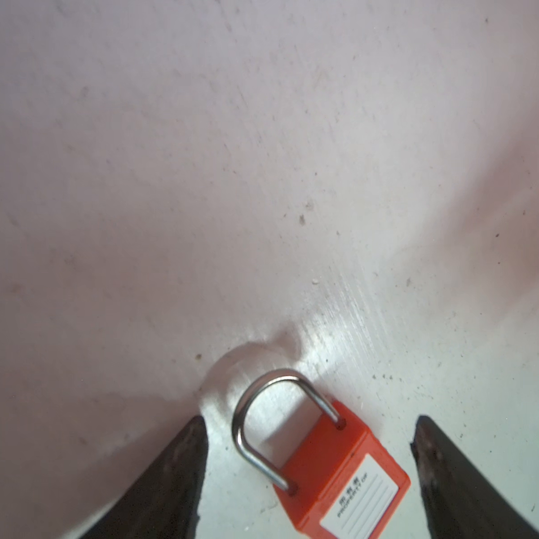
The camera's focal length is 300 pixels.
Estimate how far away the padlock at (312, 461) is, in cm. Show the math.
Real size ≈ 3.9 cm
Edges: (276, 492), (362, 421)
Apparent size = √((362 − 276)² + (492 − 421)²) = 112 px
Depth = focal length × real size / apparent size = 300 × 3.9 / 112 = 10.4 cm
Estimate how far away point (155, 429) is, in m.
0.091
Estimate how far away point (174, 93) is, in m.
0.080
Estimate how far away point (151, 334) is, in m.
0.086
